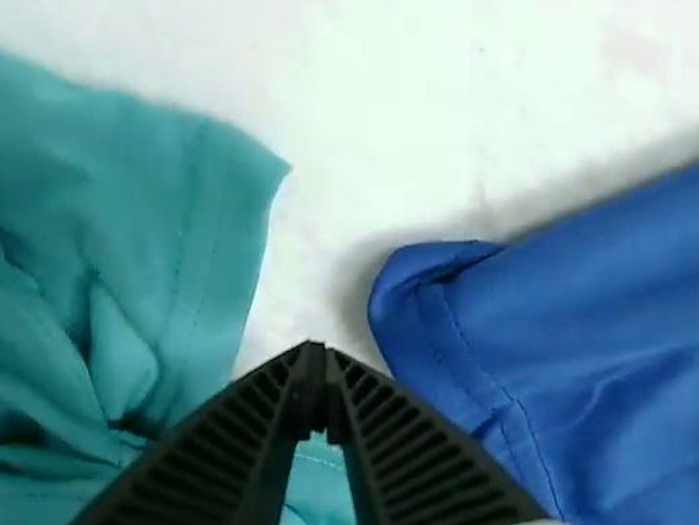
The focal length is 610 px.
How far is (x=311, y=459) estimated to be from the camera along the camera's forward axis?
0.579ft

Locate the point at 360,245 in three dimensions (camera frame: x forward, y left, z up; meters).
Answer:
(0.151, -0.003, 0.004)

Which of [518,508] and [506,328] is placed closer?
[518,508]

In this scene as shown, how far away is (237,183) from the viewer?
13.0cm

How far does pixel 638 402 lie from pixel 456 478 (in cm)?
9.6

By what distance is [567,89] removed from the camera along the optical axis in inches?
5.31

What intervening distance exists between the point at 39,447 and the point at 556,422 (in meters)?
0.132

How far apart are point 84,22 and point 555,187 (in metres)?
0.109

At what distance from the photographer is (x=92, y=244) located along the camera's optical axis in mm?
132

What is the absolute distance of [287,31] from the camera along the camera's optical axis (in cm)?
12.7

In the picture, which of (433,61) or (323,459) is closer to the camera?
(433,61)

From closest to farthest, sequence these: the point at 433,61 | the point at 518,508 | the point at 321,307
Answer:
the point at 518,508 → the point at 433,61 → the point at 321,307

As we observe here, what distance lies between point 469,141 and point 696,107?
5.1 cm

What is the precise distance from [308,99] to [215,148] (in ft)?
0.075

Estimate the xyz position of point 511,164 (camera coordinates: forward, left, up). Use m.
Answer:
(0.142, -0.038, 0.023)

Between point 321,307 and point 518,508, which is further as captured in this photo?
point 321,307

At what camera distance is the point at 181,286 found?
0.449 ft

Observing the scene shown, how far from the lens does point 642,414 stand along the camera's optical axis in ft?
0.535

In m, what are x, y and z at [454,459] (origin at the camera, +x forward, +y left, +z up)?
(0.093, -0.016, -0.030)

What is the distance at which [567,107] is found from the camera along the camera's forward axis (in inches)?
5.38

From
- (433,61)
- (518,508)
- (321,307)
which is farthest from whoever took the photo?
(321,307)

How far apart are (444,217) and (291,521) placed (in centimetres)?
10.4

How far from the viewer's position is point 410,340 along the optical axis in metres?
0.153
